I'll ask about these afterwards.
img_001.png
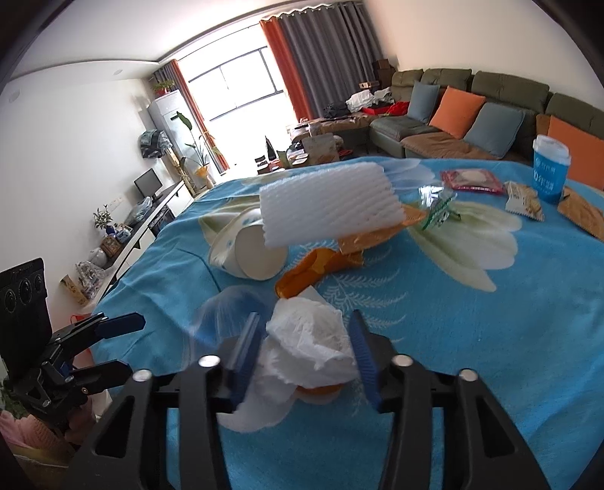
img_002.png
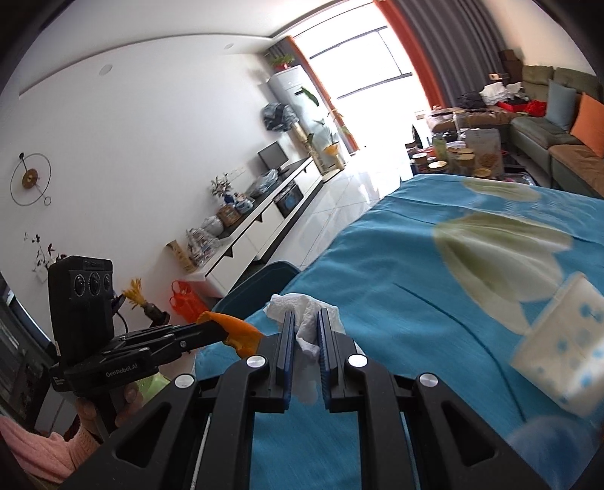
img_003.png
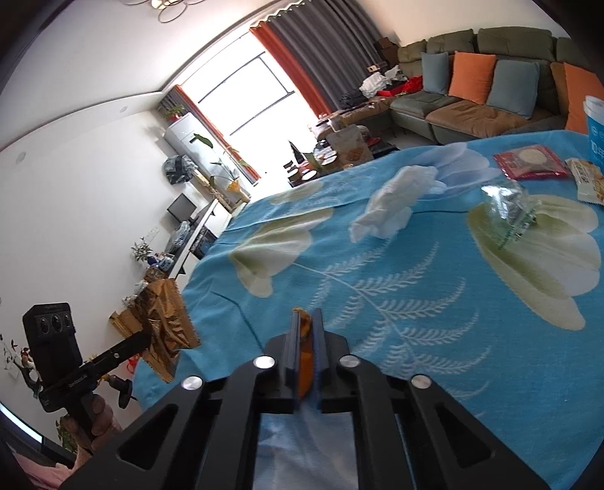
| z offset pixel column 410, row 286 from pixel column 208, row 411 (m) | 0.08 |
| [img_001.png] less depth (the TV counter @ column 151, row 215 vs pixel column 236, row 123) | TV counter @ column 151, row 215 |
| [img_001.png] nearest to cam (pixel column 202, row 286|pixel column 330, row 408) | pixel column 330, row 408 |
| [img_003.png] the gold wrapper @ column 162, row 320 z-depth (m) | 0.17 |
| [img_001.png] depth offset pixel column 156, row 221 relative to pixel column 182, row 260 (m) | 1.65 |
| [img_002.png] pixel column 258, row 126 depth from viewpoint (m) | 2.47 |
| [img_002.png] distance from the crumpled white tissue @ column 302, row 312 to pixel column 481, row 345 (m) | 0.13 |
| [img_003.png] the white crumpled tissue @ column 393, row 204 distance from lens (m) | 0.17 |
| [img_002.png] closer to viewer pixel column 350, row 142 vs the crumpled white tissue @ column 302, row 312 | crumpled white tissue @ column 302, row 312 |
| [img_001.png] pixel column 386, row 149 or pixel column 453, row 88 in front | pixel column 453, row 88 |
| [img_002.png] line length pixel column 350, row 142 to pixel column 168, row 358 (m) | 3.65 |
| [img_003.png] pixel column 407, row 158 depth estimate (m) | 0.25 |
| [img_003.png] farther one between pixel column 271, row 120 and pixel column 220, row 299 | pixel column 271, row 120 |
